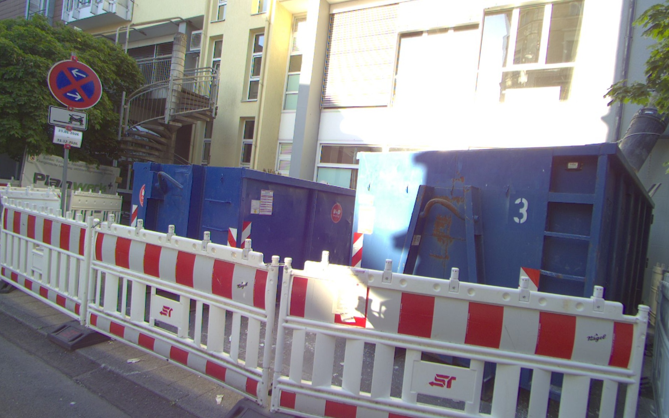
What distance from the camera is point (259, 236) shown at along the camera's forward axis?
4.47 m

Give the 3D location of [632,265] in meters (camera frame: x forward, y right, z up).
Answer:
(4.76, 3.81, -0.70)

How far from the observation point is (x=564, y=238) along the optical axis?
293 centimetres

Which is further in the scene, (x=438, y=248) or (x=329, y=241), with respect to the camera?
(x=329, y=241)

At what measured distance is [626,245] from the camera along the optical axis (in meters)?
4.07

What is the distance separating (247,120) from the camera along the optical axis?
1259 cm

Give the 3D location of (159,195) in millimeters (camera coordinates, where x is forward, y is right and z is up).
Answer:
(4969, -2350, 180)

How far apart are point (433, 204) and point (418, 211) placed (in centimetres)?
21

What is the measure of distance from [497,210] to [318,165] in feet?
29.6

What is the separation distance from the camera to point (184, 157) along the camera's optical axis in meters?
14.7

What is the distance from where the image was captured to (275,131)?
12620 millimetres

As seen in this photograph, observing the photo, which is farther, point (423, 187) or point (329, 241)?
point (329, 241)

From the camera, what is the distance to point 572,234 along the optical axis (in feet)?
9.79

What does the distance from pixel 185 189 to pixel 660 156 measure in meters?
8.55

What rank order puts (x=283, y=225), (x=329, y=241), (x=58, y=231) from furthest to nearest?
1. (x=329, y=241)
2. (x=283, y=225)
3. (x=58, y=231)

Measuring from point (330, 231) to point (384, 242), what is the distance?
1.73m

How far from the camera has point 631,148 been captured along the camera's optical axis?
6617 millimetres

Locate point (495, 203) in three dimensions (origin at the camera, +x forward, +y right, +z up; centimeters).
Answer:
(325, 140, 5)

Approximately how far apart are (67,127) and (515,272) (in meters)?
5.51

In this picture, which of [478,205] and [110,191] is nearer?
[478,205]

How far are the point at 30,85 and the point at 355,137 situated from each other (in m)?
8.01

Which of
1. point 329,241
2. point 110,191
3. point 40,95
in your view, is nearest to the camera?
point 329,241

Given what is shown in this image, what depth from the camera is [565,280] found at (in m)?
2.90
